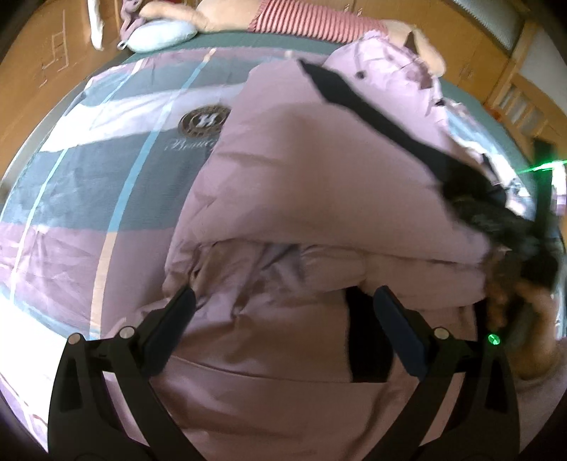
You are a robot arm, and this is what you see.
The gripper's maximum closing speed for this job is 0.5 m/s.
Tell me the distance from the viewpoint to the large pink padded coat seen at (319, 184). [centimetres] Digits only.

12.9

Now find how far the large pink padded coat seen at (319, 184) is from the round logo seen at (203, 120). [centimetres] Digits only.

21.7

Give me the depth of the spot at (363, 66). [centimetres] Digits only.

27.5

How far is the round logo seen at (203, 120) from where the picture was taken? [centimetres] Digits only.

25.8

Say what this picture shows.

A pinkish-mauve garment with dark panels lies on a striped bedspread, with black gripper jaws in the foreground and a hand holding a dark device at the right.

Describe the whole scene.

A large, dusty pink garment with black sections is spread across a bed covered in striped and checked fabric. Two black gripper fingers reach in from the bottom, and a person's hand holds a blurry black device with green lights on the right. Wooden furniture and what look like soft toys are at the far end of the bed.

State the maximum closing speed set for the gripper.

The maximum closing speed is 0.5 m/s.

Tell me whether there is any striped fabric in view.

Yes, there is.

